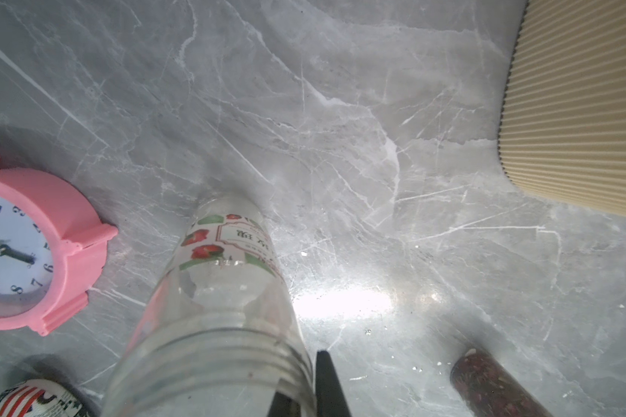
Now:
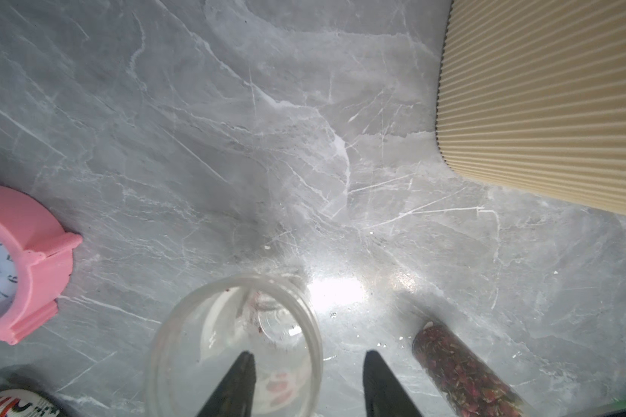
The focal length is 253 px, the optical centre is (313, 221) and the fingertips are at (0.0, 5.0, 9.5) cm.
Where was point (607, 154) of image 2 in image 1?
out of view
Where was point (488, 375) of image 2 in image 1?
out of view
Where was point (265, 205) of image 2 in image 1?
[306, 209]
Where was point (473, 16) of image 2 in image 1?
[553, 14]
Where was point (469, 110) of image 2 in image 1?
[539, 118]
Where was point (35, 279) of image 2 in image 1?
[70, 270]
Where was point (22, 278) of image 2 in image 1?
[58, 268]
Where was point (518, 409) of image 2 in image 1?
out of view
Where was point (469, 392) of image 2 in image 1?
out of view
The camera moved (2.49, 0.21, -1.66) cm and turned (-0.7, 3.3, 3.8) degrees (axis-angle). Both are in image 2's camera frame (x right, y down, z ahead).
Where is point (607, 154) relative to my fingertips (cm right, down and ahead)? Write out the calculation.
Same point in image 1: out of view, so can't triangulate
Estimated depth ≈ 12.4 cm
Right of the camera ≈ 14.5 cm
Down from the camera ≈ -3.1 cm
From the fingertips = (right, down, depth) - fingertips = (14.5, -3.1, 12.4) - (0.0, 5.0, 9.5) = (14.5, -8.1, 2.9) cm
Would the fingertips close on that exact spot? no
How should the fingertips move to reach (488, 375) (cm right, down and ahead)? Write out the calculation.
Same point in image 1: out of view, so can't triangulate
Estimated depth ≈ 23.0 cm
Right of the camera ≈ 16.0 cm
Down from the camera ≈ 13.2 cm
From the fingertips = (right, down, depth) - fingertips = (16.0, 13.2, 23.0) - (0.0, 5.0, 9.5) = (16.0, 8.2, 13.5) cm
Would the fingertips close on that exact spot? no
